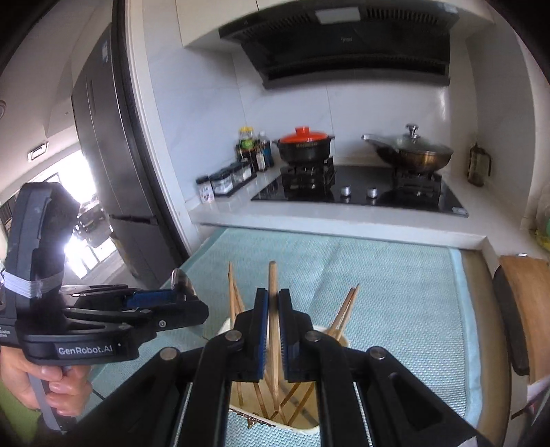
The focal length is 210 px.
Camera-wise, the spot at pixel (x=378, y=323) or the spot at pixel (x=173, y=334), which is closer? the spot at pixel (x=378, y=323)
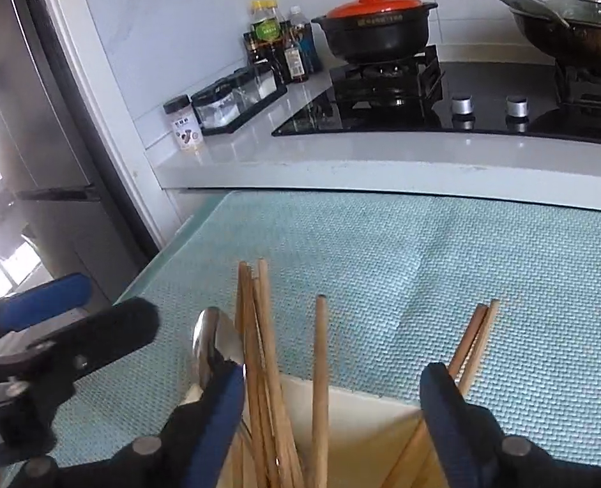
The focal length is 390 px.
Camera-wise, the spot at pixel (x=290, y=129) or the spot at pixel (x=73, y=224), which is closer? the spot at pixel (x=290, y=129)
